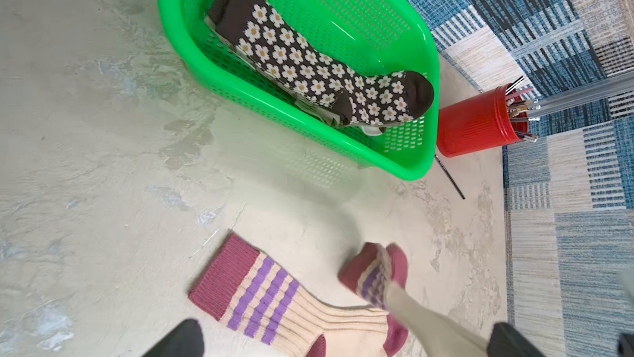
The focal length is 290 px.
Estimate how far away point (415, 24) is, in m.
0.471
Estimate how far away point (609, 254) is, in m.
0.663
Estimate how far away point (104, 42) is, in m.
0.279
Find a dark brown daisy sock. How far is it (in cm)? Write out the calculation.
Position in the image: (312, 69)
Edges: (208, 10), (413, 120)
Apparent size = √((413 − 208)² + (120 − 10)²) = 233 px
True size ≈ 29.0 cm
Depth = focal length × true size ÷ apparent size = 290 × 29.0 ÷ 233 = 36.1 cm
